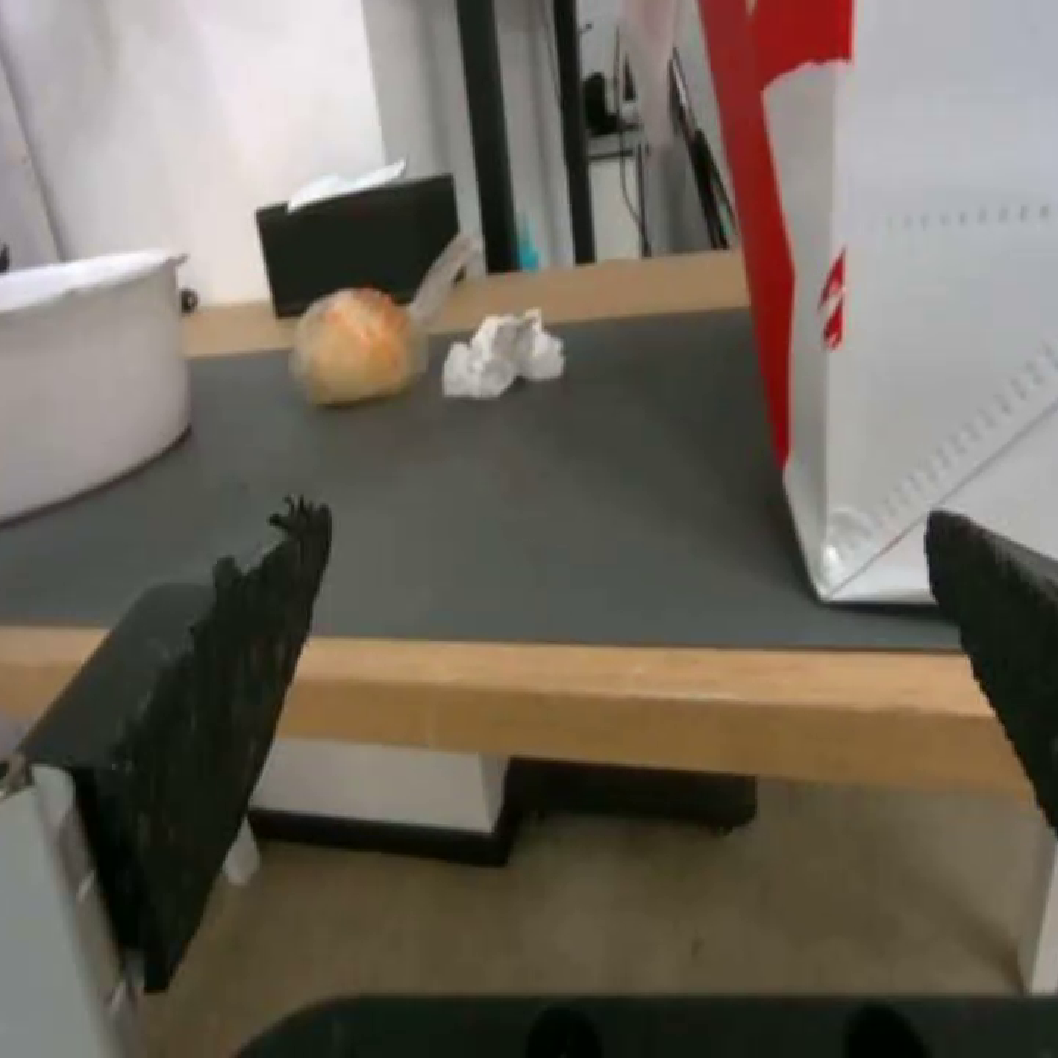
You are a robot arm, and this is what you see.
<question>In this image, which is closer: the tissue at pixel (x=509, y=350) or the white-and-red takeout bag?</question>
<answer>Going with the white-and-red takeout bag.</answer>
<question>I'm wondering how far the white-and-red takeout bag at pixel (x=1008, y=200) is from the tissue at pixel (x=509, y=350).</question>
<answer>Around 13.3 in, point to point.</answer>
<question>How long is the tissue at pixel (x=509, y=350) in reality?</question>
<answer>About 3.3 in.</answer>
